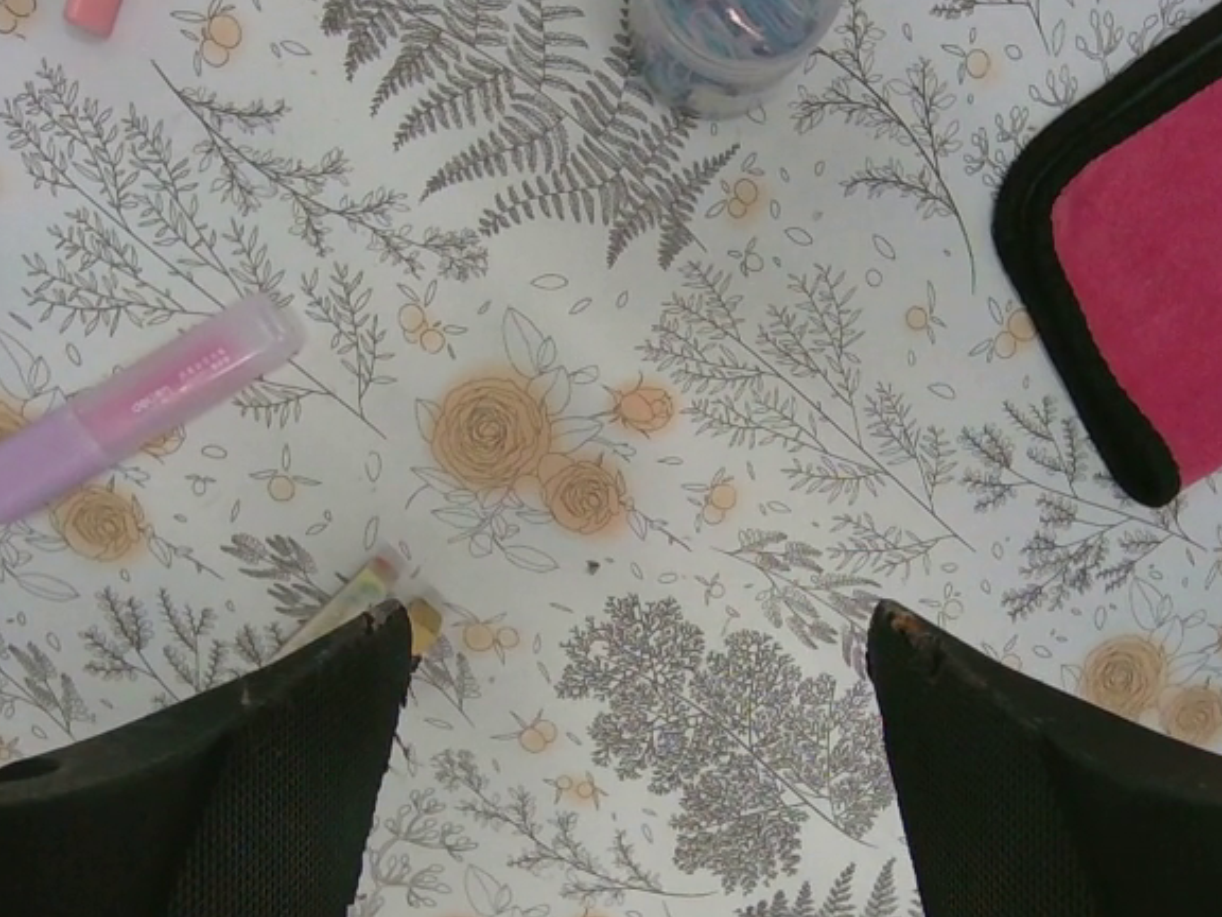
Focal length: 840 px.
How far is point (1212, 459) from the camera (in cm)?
31.6
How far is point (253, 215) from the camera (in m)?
0.278
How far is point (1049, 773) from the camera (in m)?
0.084
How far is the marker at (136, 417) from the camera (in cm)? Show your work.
Actual size ~ 2.4 cm
Edge pixels: (112, 376), (150, 440)
Size in pixels = sqrt((150 - 112)**2 + (440 - 376)**2) = 74 px
Depth = focal length * actual size / size in pixels = 840 * 2.4 / 74 = 27.2 cm
